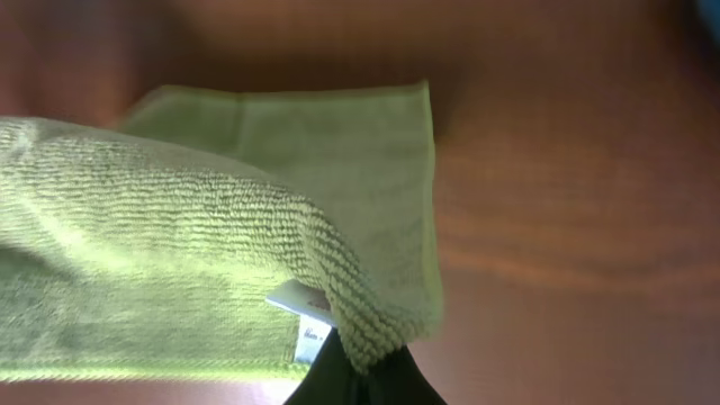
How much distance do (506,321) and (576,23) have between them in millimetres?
215

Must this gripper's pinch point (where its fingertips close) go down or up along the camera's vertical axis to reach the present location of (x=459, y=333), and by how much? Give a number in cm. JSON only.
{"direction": "down", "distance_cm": 6.2}

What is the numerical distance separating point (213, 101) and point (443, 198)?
20.0 cm

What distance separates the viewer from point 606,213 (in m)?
0.249

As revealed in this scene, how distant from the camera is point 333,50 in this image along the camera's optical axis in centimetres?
28.1

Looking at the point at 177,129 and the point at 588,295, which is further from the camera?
the point at 177,129

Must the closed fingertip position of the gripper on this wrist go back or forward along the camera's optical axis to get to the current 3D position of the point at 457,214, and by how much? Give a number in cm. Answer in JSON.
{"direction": "forward", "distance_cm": 17.1}

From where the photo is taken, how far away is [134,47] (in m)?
0.311

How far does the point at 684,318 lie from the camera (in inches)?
9.47

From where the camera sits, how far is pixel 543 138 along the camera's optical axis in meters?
0.256

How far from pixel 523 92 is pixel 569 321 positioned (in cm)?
16.4

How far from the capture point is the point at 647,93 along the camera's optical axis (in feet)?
0.802

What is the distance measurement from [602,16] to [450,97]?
0.115 metres

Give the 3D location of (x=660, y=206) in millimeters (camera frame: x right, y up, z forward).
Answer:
(205, -4, 243)

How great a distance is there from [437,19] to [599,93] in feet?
0.410

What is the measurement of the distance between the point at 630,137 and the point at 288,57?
25.4 cm

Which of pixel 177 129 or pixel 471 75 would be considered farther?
pixel 177 129

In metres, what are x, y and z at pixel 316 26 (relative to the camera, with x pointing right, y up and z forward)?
(-0.031, 0.136, 0.284)

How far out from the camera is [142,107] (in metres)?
0.308

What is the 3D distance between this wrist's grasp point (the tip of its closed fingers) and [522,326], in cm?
20.9

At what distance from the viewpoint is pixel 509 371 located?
0.260 m

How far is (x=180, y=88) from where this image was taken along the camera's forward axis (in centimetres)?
30.4

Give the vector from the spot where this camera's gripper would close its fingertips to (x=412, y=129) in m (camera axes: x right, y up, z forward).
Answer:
(0.041, 0.087, 0.173)

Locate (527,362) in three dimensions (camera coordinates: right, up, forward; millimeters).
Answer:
(121, -115, 257)
